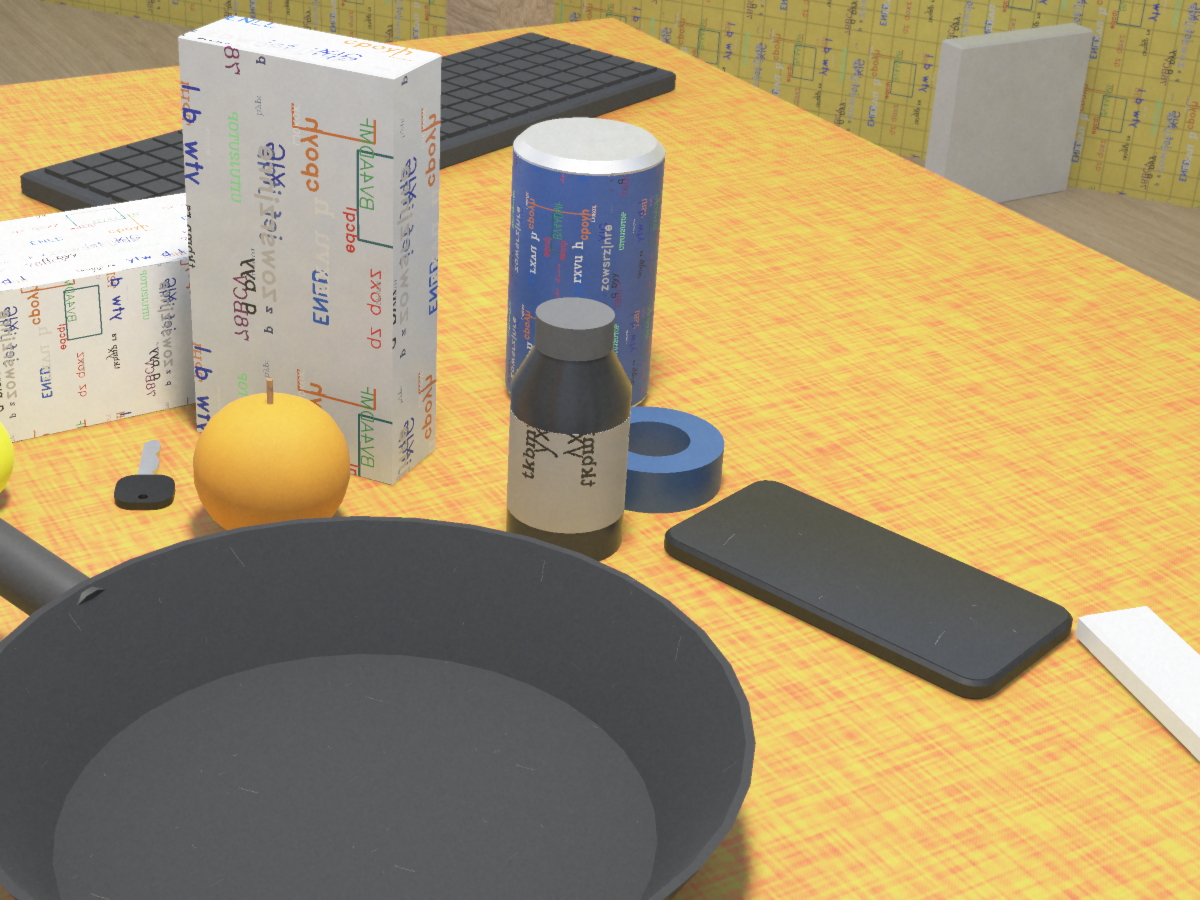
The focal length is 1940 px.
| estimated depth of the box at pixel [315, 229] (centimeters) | 76.8 |
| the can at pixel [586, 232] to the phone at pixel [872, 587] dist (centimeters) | 20.0 |
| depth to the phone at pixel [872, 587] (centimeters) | 73.9 |
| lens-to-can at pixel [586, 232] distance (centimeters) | 82.2 |
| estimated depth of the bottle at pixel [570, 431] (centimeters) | 72.9 |
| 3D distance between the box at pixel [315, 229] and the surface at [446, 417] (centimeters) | 12.9 |
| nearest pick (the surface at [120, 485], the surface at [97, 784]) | surface at [97, 784] |
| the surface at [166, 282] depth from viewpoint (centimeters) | 82.9 |
